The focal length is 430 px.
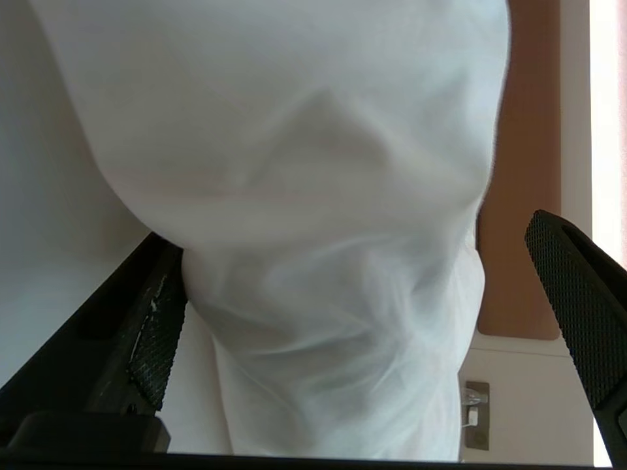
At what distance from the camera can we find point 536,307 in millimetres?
1235

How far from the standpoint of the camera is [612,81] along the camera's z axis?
123.3 centimetres

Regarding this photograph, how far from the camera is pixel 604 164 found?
123.9 centimetres

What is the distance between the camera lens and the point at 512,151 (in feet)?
4.124

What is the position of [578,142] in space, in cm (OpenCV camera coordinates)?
(81.5, -28.4, 126.5)

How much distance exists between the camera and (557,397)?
48.02 inches

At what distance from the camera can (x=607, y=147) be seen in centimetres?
123.6

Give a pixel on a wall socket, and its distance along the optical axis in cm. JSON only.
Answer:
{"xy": [475, 415], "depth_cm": 128.9}

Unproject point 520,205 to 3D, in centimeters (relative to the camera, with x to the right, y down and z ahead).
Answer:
(62.7, -8.9, 125.1)

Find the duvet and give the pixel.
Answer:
(330, 307)

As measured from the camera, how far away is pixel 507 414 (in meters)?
1.261

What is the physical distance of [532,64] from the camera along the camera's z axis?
4.048 ft
